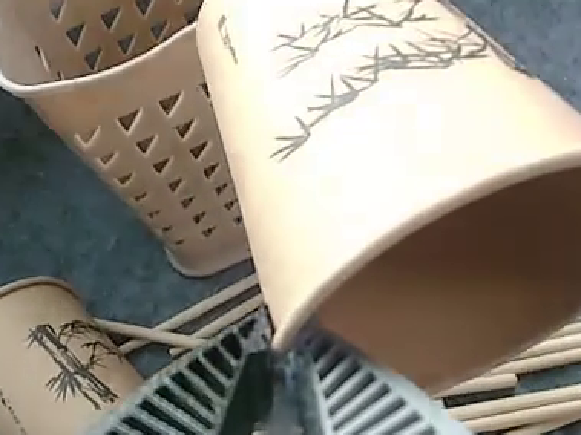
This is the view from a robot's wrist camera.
| the beige basket at column 95, row 89 depth estimate | 21.9 centimetres |
| point column 117, row 256 or point column 134, row 426 nearer camera | point column 134, row 426 |
| point column 160, row 291 or point column 51, row 45 farther away | point column 160, row 291 |
| shallower of point column 505, row 40 and point column 161, row 402 | point column 161, row 402 |
